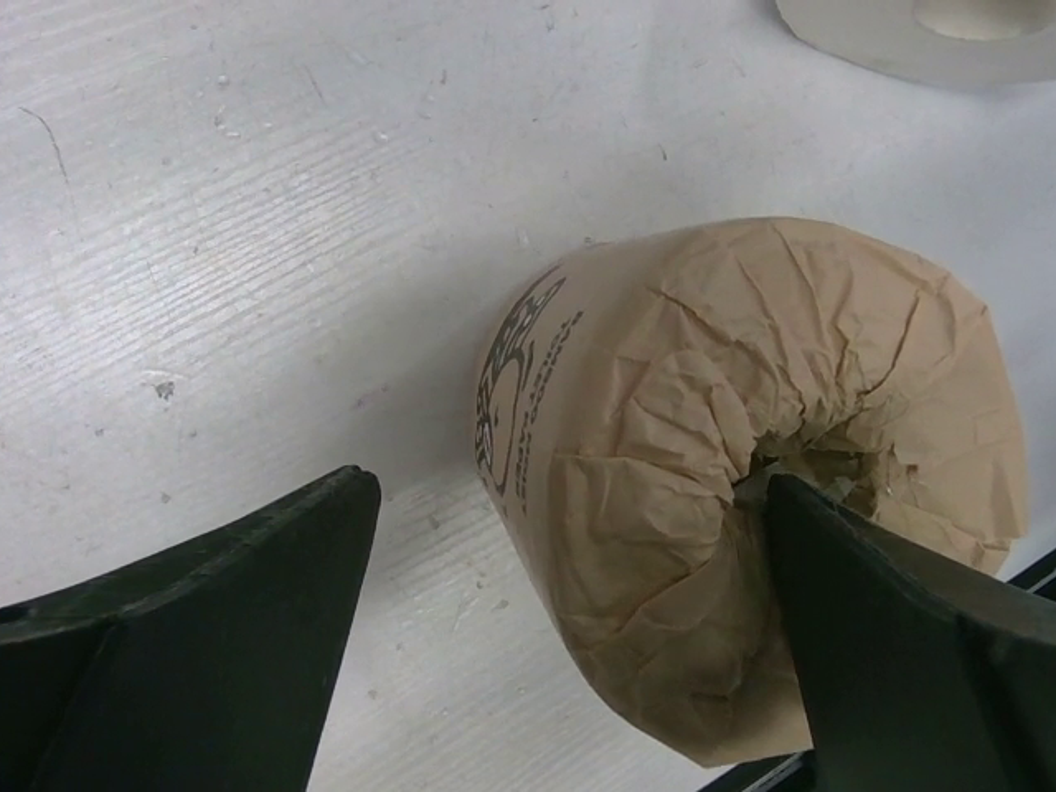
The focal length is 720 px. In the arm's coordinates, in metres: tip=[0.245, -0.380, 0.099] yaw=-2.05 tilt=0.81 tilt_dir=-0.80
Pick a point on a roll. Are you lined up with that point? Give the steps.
Roll: at (672, 429)
Going straight down, the gripper lands at: (567, 485)
Offset right in the picture ≈ 0.007 m
Offset up in the picture ≈ 0.017 m
Picture right, in the arm's axes = (cos(yaw), sin(yaw)) = (cos(-2.05), sin(-2.05)) = (-0.461, -0.887)
Picture up, in the arm's axes = (-sin(yaw), cos(yaw)) = (0.887, -0.461)
Move = offset right * picture right + offset up * picture up = 0.007 * (-0.461, -0.887) + 0.017 * (0.887, -0.461) = (0.012, -0.014) m
New position = tip + move = (0.245, -0.380) + (0.012, -0.014) = (0.257, -0.394) m
Length of the move = sqrt(0.012^2 + (-0.014)^2) = 0.018 m
Lined up (within 0.02 m)? 0.018 < 0.02, so yes
